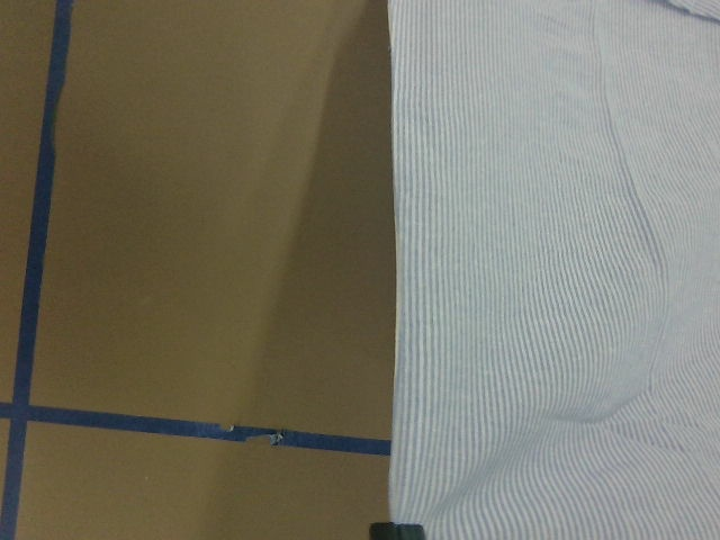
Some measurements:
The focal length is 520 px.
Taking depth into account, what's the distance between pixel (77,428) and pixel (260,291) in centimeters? 14.1 centimeters
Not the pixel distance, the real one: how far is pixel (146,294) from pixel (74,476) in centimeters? 12.2 centimeters
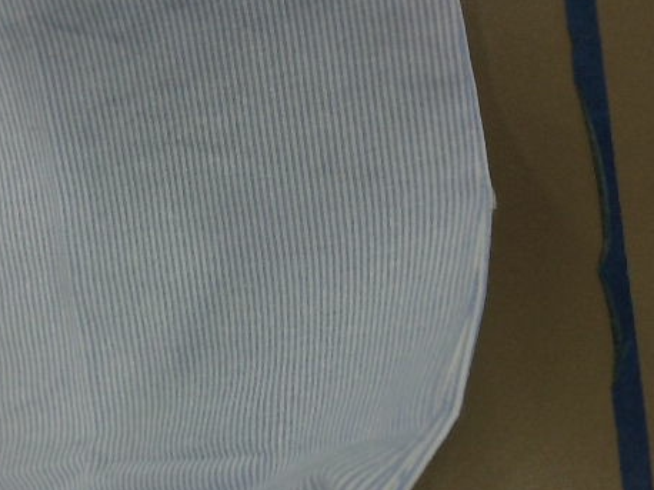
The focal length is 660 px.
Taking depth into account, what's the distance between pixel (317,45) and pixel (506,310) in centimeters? 11.2 centimeters
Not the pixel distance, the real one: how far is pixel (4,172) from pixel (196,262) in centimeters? 8.0 centimeters
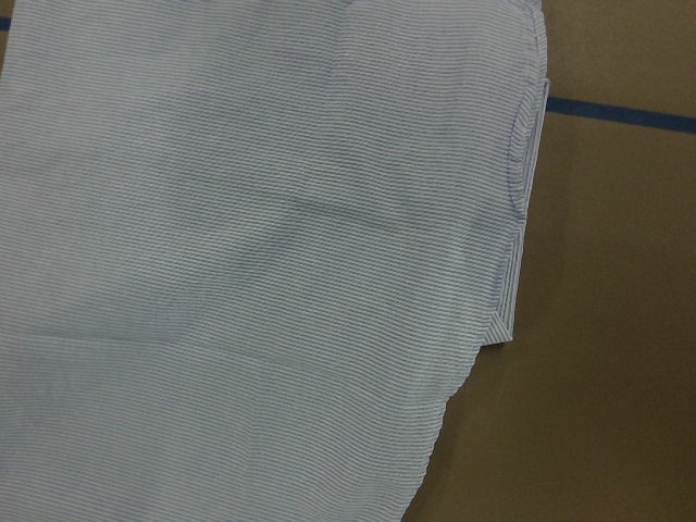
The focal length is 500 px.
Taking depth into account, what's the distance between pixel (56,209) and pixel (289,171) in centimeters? 15.8 centimeters
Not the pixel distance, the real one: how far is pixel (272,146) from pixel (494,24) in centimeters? 16.0 centimeters
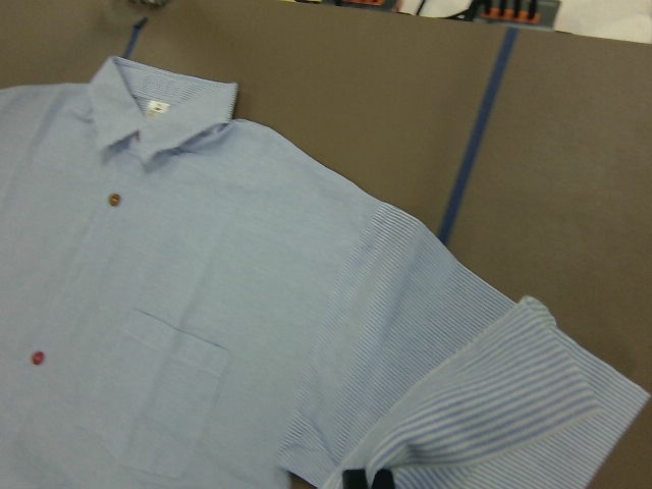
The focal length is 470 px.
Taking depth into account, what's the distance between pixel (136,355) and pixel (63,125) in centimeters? 28.9 centimeters
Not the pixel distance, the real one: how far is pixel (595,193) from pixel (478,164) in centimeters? 8.9 centimeters
